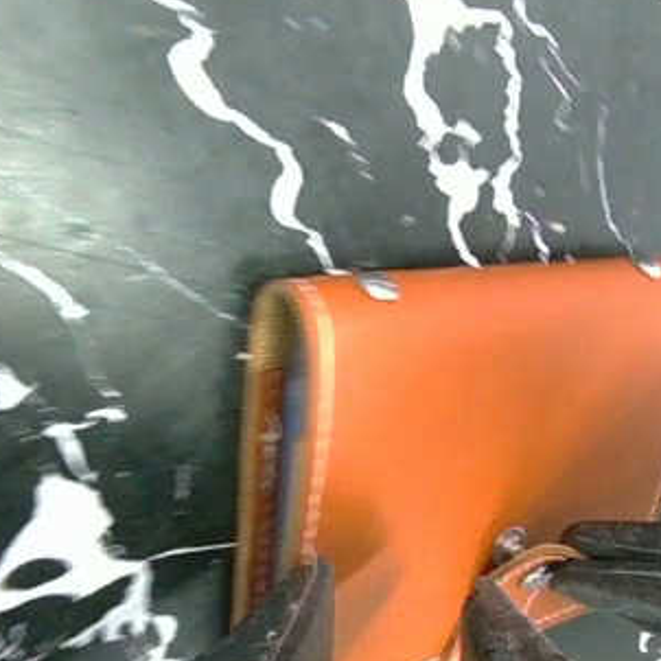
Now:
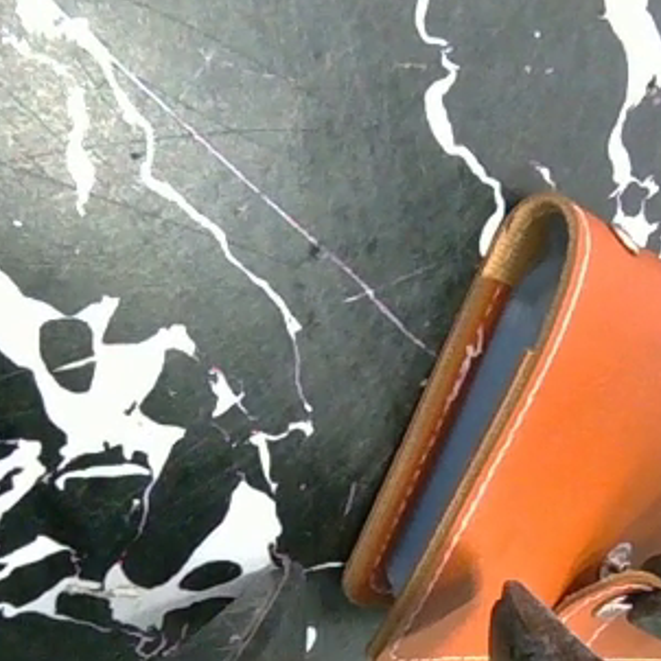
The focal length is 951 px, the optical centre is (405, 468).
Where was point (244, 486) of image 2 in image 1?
[53, 480]
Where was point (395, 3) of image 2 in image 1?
out of view
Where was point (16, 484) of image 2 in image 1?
out of view
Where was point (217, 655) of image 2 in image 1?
on the gripper
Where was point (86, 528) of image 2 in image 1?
out of view
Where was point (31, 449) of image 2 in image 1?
out of view
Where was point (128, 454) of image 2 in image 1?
out of view
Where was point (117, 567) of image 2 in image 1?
out of view
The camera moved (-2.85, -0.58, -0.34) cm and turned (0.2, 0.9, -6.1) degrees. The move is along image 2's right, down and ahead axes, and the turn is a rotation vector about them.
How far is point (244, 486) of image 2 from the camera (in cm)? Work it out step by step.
In image 1: (53, 480)
Lens distortion: small
Corrected for the turn = (53, 480) rotated by (-0.2, -0.9, 6.1) degrees = (36, 445)
Disparity in x = 36 - 244 = -208 px
Pixels from centre = 36 - 405 = -369 px
Depth = (focal length * move right - pixels from centre * move ahead) / disparity = (951 * (-2.85) - (-369) * (-0.34)) / (-208) = (-2710.35 - 125.46) / (-208) = -2835.81 / (-208) = 13.6 cm
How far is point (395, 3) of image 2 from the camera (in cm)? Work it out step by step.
In image 1: out of view, so can't triangulate
Depth by eye ≈ 11.5 cm
